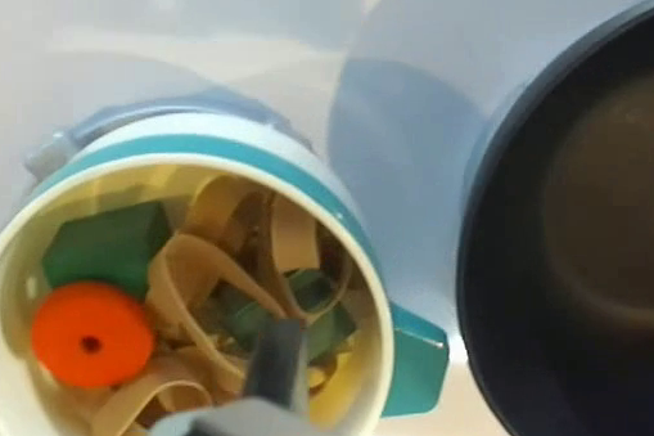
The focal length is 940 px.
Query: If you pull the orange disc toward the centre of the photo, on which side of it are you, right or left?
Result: right
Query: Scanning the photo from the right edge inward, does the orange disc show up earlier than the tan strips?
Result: no
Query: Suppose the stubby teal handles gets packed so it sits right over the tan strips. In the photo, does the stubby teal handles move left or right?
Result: left
